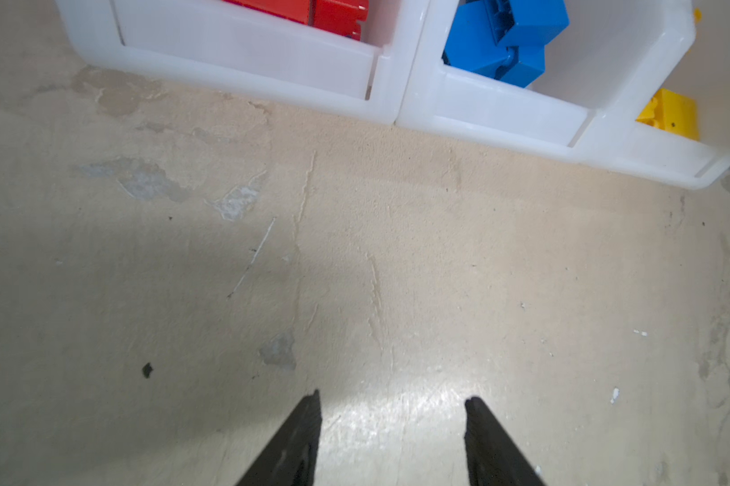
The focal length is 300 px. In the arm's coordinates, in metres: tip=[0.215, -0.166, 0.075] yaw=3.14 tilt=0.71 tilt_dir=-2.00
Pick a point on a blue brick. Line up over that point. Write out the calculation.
Blue brick: at (526, 10)
Going straight down, the gripper lands at: (349, 372)
Offset right in the image: about 0.075 m
Offset up in the image: about 0.167 m
Image right, in the arm's axes = (cos(yaw), sin(yaw)) = (cos(3.14), sin(3.14)) = (-1.000, 0.002)
Image up, in the arm's axes = (-sin(yaw), cos(yaw)) = (-0.002, -1.000)
Move = offset right * image right + offset up * image up = 0.075 * (-1.000, 0.002) + 0.167 * (-0.002, -1.000) = (-0.075, -0.167) m
Target = tip + move = (0.215, -0.166) + (-0.075, -0.167) = (0.140, -0.333) m
Distance to move = sqrt((-0.075)^2 + (-0.167)^2) = 0.183 m
Lined up to begin with (within 0.02 m)? 0.183 >= 0.02, so no
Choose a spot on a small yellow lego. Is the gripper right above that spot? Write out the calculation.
Small yellow lego: at (669, 112)
Going straight down, the gripper lands at: (349, 372)
Offset right in the image: about 0.214 m
Offset up in the image: about 0.152 m
Image right, in the arm's axes = (cos(yaw), sin(yaw)) = (cos(3.14), sin(3.14)) = (-1.000, 0.002)
Image up, in the arm's axes = (-sin(yaw), cos(yaw)) = (-0.002, -1.000)
Move = offset right * image right + offset up * image up = 0.214 * (-1.000, 0.002) + 0.152 * (-0.002, -1.000) = (-0.214, -0.152) m
Target = tip + move = (0.215, -0.166) + (-0.214, -0.152) = (0.001, -0.318) m
Distance to move = sqrt((-0.214)^2 + (-0.152)^2) = 0.262 m
Lined up (within 0.02 m)? 0.262 >= 0.02, so no
